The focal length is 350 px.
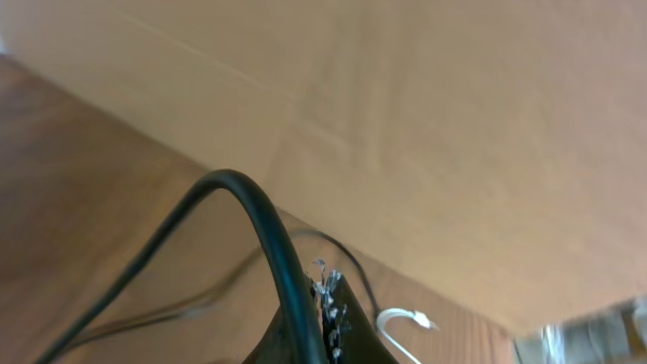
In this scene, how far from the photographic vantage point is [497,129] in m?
0.297

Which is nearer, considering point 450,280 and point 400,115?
point 400,115

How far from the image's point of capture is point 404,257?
457 mm

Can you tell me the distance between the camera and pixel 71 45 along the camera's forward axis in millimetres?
406

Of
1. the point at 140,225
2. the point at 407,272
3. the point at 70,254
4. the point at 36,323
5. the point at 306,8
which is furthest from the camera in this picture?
the point at 407,272

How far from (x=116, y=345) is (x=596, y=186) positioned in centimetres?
45.2

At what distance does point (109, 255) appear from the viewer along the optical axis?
0.363 metres

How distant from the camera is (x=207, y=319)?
1.184ft

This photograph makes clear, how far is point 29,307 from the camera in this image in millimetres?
312

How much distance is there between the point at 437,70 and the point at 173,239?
0.328 m

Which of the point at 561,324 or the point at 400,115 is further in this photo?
the point at 561,324

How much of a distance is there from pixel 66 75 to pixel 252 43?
29.9 centimetres

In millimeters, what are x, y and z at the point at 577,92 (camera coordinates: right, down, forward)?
(184, -65, 257)

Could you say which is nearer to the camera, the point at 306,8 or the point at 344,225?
the point at 306,8

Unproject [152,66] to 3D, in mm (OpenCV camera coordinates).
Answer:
(-190, -129, 383)

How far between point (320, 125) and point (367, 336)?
30.6 cm

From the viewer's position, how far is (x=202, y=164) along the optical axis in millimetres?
471

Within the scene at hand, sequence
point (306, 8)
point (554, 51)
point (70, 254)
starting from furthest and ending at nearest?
point (70, 254)
point (306, 8)
point (554, 51)

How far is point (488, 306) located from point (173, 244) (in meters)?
0.406

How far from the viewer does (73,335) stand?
1.021ft

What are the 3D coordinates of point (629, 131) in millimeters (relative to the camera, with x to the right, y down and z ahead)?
(226, -38, 263)

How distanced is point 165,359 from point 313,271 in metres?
0.185

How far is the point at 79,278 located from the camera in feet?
1.115
